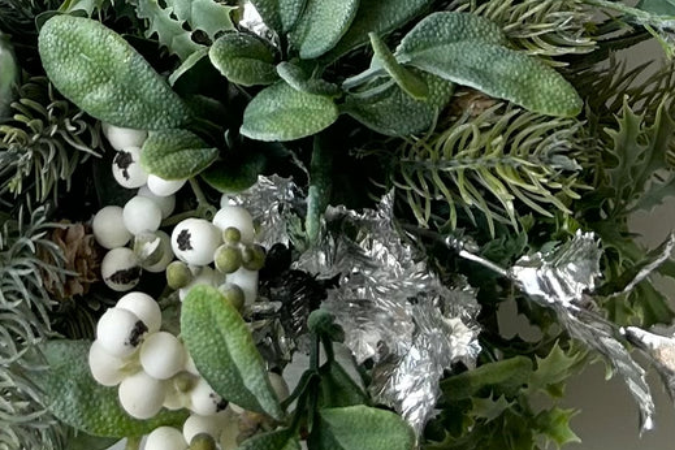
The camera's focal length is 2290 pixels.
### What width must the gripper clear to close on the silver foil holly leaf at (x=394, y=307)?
1.6 in

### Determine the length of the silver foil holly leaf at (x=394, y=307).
3.0 in

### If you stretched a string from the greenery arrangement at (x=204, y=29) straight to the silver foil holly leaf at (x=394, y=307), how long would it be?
4.9 in

